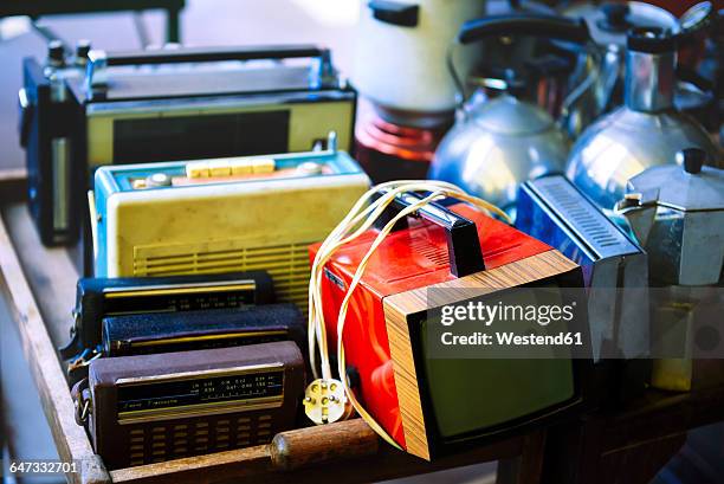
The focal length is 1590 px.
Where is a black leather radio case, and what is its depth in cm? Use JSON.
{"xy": [189, 402], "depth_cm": 140.6}
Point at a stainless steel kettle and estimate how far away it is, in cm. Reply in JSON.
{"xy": [504, 123], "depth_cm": 177.0}
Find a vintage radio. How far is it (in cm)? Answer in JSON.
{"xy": [167, 114], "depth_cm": 171.0}
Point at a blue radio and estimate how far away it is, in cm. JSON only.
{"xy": [222, 215], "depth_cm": 156.3}
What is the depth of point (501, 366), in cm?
143.5
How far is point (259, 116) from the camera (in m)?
1.752
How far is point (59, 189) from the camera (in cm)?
179.8
